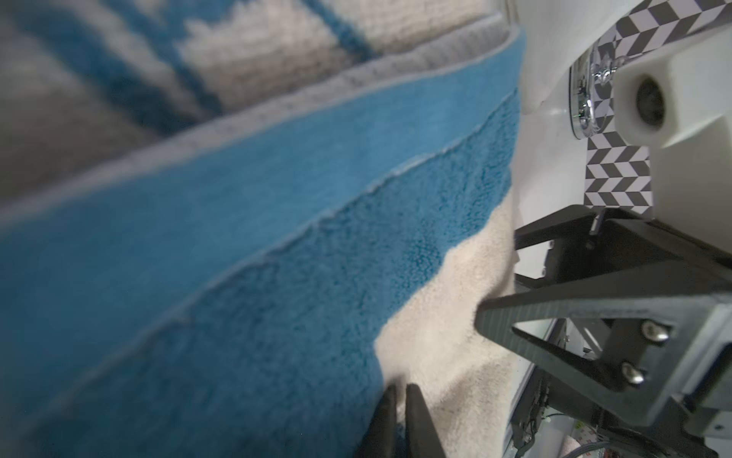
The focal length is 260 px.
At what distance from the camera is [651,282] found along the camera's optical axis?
0.321ft

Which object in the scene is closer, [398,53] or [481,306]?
[398,53]

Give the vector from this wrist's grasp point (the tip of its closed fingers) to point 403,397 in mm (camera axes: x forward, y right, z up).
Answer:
(-1, 9, -4)

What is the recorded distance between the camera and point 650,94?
10.6 centimetres

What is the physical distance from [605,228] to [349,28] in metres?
0.16

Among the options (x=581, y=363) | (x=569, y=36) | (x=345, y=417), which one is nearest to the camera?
(x=345, y=417)

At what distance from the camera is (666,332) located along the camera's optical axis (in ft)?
0.33

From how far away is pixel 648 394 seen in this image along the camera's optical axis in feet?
0.36

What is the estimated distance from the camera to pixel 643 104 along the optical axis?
110mm

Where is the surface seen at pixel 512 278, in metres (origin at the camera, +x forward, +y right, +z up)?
(0.142, 0.073, -0.020)

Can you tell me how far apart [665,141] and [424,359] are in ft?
0.42

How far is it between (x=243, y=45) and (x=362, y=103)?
0.02m

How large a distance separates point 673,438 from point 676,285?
0.26 m

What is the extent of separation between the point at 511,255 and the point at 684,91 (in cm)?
8.4

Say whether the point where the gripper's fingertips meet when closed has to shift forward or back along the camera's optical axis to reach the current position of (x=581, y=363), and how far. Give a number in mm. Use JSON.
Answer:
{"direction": "forward", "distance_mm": 27}

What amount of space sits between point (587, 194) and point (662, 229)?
47.9 centimetres

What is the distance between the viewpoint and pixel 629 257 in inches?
4.86

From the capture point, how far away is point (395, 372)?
9.4 cm

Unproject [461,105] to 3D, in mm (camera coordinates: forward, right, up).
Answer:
(65, 21, 31)

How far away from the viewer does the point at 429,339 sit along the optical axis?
0.11 metres

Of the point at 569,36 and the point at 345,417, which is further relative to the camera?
the point at 569,36

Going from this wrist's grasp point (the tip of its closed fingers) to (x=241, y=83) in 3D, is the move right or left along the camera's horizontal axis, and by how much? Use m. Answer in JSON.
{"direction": "left", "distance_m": 0.026}

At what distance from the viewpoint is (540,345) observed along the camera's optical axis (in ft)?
0.41

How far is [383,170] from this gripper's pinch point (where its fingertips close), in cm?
7.5

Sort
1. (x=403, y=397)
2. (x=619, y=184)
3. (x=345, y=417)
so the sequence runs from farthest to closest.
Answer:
(x=619, y=184) > (x=403, y=397) > (x=345, y=417)

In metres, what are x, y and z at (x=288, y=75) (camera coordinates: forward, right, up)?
(0.049, -0.018, 0.029)

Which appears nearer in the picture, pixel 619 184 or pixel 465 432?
pixel 465 432
